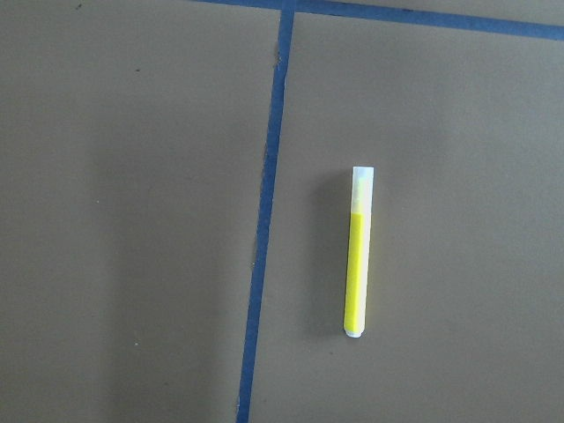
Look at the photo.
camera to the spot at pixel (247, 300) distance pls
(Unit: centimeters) 32.6 cm
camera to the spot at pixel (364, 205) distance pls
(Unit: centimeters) 31.0 cm
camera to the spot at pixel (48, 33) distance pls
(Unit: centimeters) 31.1 cm
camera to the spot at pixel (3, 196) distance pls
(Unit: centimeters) 32.2 cm
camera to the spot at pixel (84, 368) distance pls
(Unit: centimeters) 33.4 cm
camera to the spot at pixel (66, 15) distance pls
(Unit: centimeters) 30.9 cm
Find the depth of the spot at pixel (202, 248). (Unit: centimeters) 32.3 cm
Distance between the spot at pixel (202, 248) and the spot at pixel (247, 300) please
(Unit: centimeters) 5.6 cm
